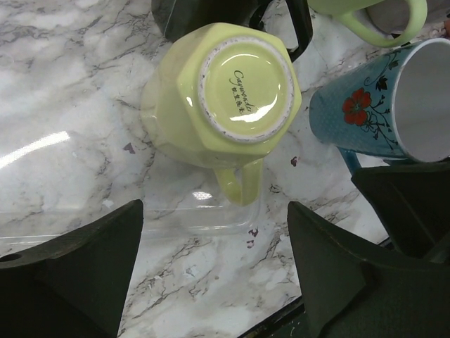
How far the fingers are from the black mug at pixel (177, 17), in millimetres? The distance separating the black mug at pixel (177, 17) from the fingertips is 122 millimetres.
